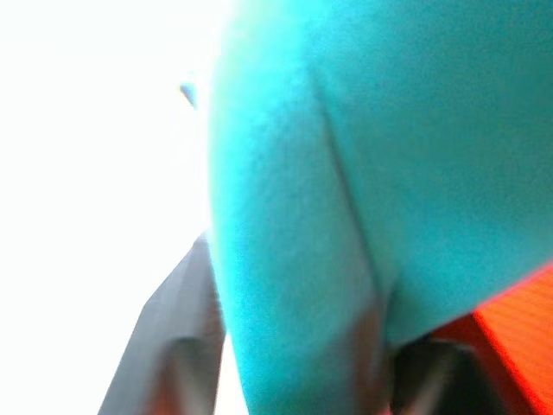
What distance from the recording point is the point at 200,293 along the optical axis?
63 mm

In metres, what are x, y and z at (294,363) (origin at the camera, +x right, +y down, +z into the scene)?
(0.004, 0.027, 0.058)

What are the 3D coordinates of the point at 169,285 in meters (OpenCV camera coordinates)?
(-0.020, 0.016, 0.068)

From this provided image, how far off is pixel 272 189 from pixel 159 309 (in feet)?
0.102

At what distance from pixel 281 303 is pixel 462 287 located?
34mm

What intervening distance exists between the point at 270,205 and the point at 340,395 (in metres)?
0.035

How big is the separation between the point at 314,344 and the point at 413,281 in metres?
0.021

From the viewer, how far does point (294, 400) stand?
0.188 ft

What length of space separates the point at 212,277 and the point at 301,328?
0.063 ft

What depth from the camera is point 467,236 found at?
0.064m

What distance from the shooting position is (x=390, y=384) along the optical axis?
65mm

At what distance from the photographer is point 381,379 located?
0.063 metres

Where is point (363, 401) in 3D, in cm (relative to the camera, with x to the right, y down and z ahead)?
(1.6, 3.5, 6.1)

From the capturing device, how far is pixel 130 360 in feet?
0.190

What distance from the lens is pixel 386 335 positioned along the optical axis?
0.202 ft

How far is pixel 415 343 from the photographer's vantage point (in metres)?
0.061

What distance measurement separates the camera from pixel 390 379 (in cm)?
6.5
